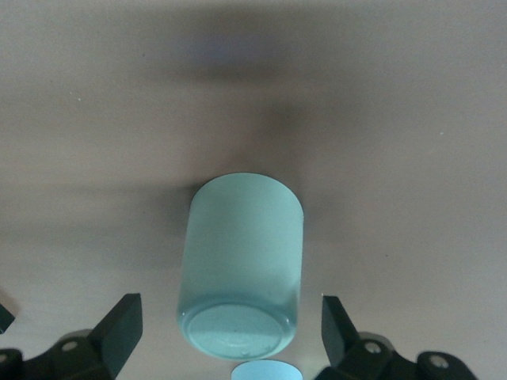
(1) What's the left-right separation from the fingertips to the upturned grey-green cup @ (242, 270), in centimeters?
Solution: 0.5 centimeters to the right
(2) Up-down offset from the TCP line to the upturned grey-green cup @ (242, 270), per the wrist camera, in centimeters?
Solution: 2.8 centimeters up
